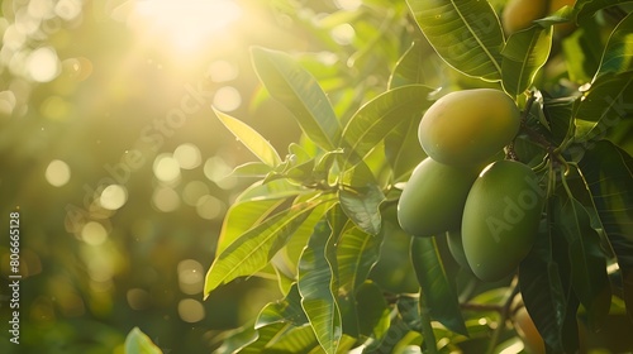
How far do you reckon the cluster of mangoes near (474, 185) is from the green leaf near (585, 258)? Measure in m. Answer in JSON.
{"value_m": 0.13}
If I'm looking through this camera, how far away is the green leaf near (585, 258)? Measure in m. Answer in JSON.
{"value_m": 1.25}
Tell me the distance from the camera to the cluster of mangoes near (474, 185). Measure in m. Answer in JSON.
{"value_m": 1.22}
What's the 3D distance the ripe mango near (501, 219) to point (575, 244)? Measure in m. Answer in JSON.
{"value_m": 0.11}
